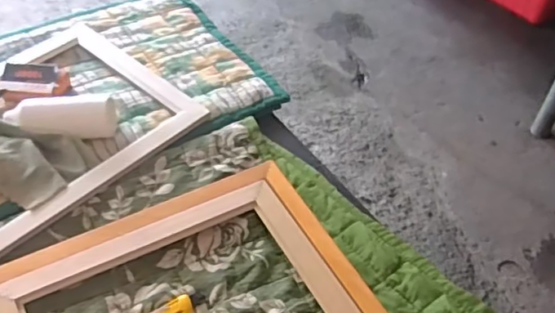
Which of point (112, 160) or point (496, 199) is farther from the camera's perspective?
point (496, 199)

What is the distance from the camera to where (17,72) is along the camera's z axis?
103.8 cm

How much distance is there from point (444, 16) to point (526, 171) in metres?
1.029

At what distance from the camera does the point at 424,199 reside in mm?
1988

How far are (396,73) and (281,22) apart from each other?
0.608 m

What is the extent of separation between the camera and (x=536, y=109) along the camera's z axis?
225.4cm

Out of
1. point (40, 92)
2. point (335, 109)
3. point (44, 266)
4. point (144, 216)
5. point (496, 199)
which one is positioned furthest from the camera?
point (335, 109)

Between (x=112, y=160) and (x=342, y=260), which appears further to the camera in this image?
(x=112, y=160)

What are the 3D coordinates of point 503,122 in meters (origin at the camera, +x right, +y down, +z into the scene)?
(0.862, -0.125, 2.246)

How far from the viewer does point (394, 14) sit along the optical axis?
2808 mm

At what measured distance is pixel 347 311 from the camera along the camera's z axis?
2.468 ft

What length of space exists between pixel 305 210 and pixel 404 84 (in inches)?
65.82

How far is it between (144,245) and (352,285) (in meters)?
0.307

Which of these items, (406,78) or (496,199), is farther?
(406,78)

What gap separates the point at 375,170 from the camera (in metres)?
2.091

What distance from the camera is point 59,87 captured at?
1.046m

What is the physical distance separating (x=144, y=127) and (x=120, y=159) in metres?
0.084

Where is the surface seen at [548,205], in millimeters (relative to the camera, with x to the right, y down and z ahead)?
(920, 170, 1973)

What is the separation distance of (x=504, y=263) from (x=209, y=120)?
3.987ft

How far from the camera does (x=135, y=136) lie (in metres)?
0.990

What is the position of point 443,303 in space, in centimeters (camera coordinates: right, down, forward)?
(23.3, 20.7, 79.7)

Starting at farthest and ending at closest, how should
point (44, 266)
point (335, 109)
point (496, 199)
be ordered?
point (335, 109), point (496, 199), point (44, 266)

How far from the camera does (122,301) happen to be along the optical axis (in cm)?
77.0
